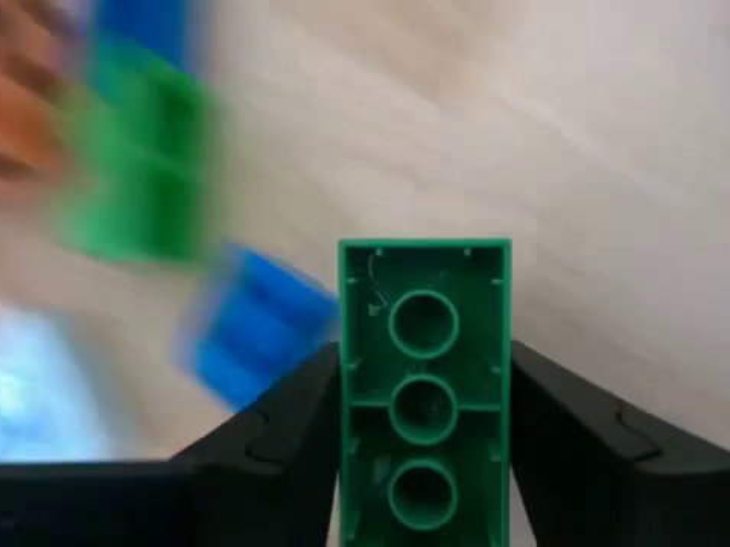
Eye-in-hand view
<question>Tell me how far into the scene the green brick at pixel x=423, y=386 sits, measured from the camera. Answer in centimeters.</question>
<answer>Around 9.1 centimeters.</answer>
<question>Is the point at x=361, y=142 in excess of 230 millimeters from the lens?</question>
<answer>No.</answer>
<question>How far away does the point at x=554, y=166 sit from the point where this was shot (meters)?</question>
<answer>Around 0.130 meters.</answer>
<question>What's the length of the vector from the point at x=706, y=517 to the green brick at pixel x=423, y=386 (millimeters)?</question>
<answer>Around 51 millimeters.</answer>
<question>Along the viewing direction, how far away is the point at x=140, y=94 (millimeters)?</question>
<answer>Around 145 millimeters.</answer>
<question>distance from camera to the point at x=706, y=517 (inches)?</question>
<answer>Around 1.8 inches.</answer>
